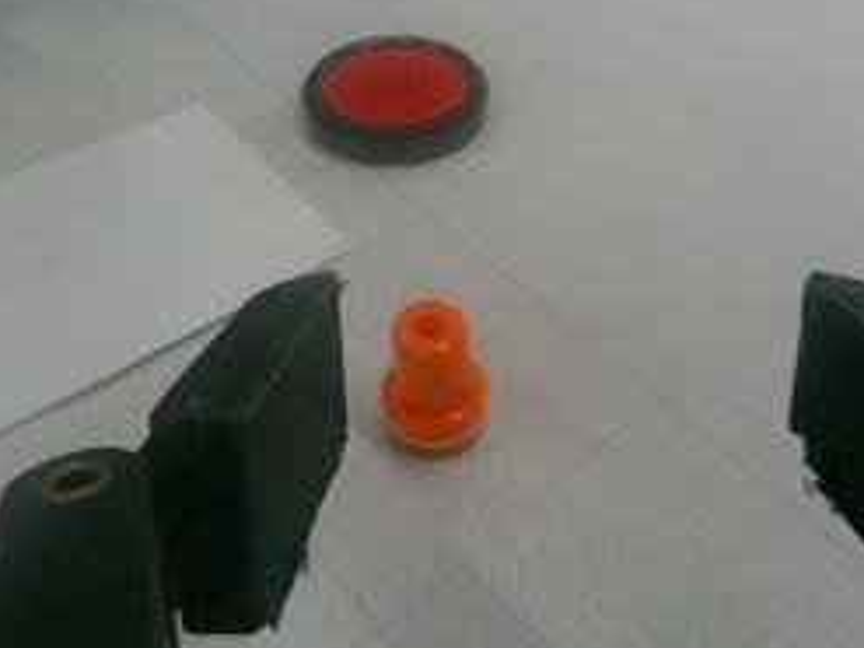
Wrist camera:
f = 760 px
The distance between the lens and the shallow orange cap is 18 cm.
